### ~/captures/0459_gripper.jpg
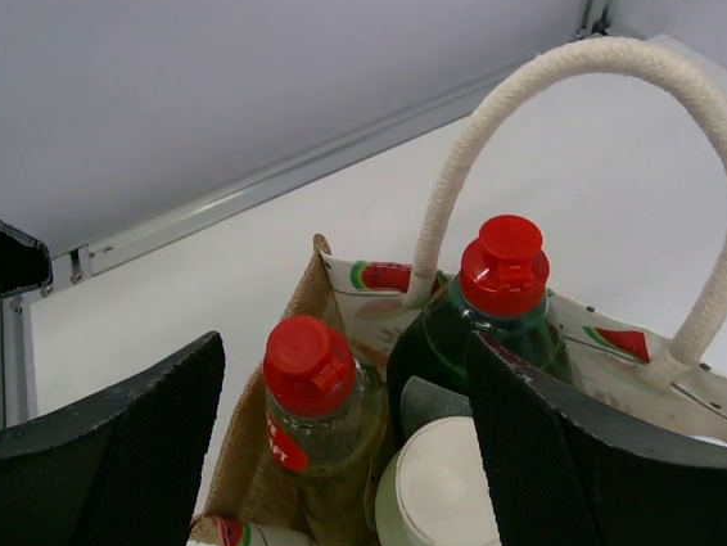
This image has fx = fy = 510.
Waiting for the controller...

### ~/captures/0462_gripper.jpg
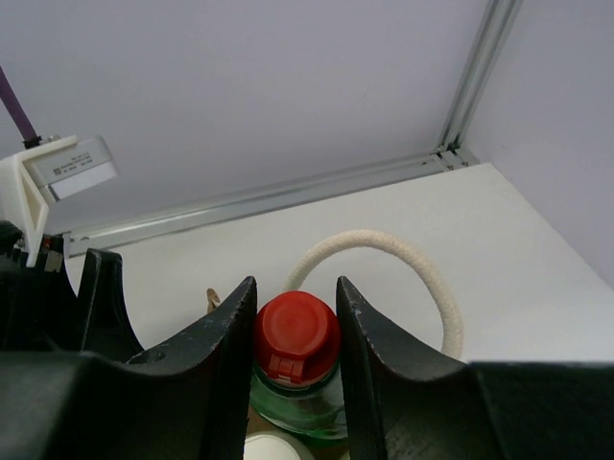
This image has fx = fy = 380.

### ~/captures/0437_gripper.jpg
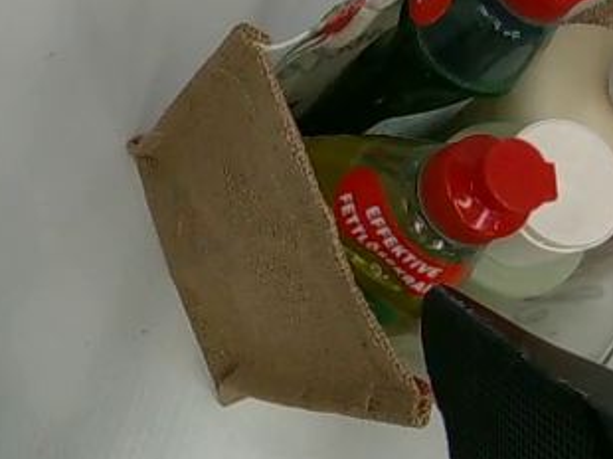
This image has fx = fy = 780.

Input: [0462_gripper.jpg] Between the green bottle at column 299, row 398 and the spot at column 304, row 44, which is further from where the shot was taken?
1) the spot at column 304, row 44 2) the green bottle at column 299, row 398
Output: 1
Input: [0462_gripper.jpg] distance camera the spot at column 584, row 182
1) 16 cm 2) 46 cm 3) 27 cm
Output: 2
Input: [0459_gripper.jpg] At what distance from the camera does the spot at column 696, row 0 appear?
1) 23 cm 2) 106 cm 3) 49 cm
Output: 3
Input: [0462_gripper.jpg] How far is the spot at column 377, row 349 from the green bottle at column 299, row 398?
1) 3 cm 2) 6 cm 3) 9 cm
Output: 2
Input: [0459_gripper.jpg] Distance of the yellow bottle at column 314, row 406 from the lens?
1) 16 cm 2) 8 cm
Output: 1
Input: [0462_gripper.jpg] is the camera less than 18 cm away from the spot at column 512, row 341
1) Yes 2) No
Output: 2
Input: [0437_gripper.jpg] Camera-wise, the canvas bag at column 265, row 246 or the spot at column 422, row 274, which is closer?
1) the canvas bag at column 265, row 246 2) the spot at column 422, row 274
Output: 2
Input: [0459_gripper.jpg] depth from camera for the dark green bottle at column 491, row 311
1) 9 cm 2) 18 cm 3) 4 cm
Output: 2
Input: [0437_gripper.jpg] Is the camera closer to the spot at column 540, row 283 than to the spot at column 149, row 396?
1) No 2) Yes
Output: 2
